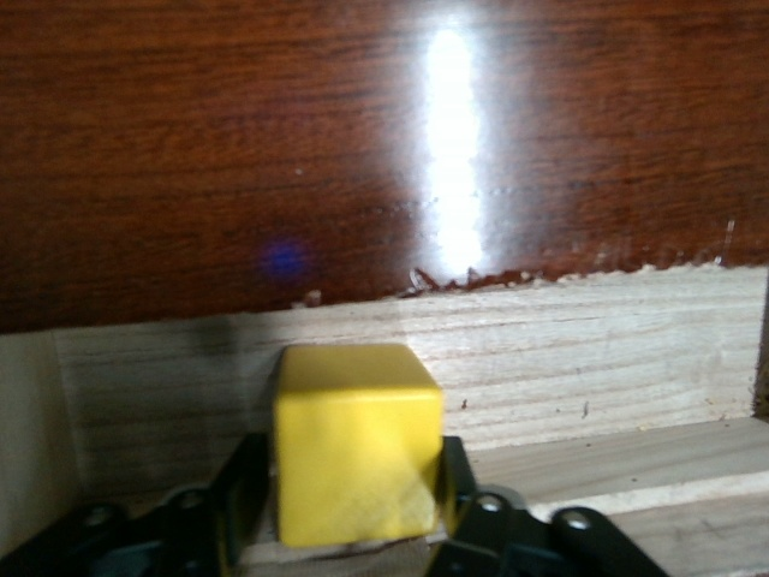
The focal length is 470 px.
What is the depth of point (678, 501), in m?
0.171
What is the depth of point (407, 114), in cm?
8.6
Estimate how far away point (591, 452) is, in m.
0.193
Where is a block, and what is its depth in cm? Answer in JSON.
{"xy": [358, 408], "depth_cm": 13.3}
